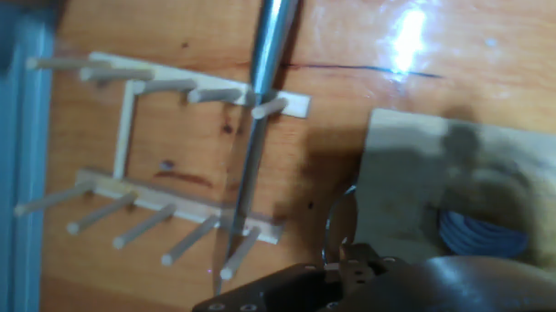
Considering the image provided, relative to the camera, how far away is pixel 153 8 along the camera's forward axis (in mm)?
394

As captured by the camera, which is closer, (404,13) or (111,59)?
(404,13)

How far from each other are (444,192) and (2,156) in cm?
45.3

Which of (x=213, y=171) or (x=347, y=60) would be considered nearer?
(x=347, y=60)

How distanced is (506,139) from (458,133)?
3.7 cm

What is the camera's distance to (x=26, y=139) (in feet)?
1.462

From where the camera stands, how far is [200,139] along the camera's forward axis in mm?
405

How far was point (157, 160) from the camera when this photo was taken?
418mm

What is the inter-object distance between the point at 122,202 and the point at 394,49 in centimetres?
27.8

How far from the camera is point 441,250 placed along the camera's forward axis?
14.09 inches

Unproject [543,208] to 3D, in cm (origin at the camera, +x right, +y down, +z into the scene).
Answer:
(21.8, 4.3, 33.7)

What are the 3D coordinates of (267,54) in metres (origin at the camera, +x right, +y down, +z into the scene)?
(-0.007, -0.069, 0.282)

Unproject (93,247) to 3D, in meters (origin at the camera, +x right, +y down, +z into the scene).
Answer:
(-0.197, 0.098, 0.448)

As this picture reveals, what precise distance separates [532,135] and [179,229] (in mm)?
333

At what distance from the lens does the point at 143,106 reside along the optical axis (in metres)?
0.411

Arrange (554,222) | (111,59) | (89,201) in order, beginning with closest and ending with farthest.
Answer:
(554,222) → (111,59) → (89,201)

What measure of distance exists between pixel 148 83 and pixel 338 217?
0.682 ft

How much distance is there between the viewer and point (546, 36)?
330mm

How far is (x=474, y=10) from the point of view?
33.8cm

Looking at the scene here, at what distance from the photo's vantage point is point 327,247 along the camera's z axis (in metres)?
0.396

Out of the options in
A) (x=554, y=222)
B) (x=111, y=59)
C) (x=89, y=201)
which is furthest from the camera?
(x=89, y=201)

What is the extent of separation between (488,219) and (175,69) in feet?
1.002

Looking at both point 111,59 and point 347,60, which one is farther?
point 111,59
